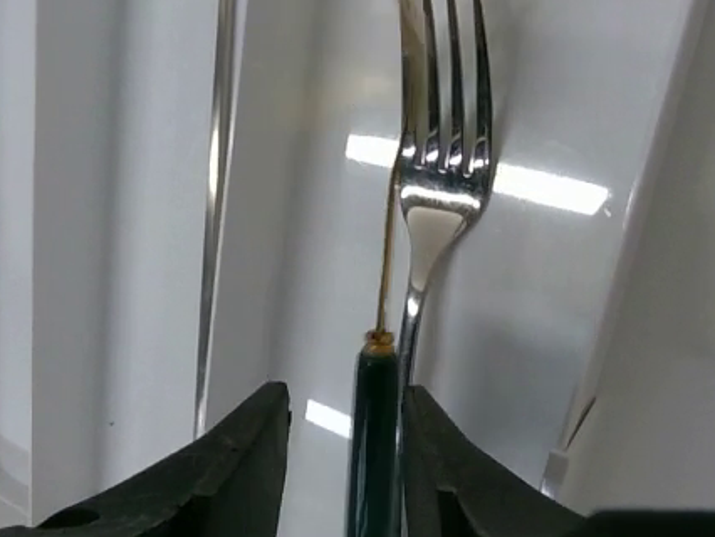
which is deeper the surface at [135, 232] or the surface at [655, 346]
surface at [135, 232]
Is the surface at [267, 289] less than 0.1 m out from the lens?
No.
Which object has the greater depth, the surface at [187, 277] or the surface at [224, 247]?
surface at [187, 277]
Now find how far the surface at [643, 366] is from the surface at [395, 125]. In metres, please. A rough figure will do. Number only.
0.09
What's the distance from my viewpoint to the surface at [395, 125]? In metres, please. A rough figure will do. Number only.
0.19
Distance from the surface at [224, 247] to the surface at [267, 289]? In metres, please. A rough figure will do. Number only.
0.03
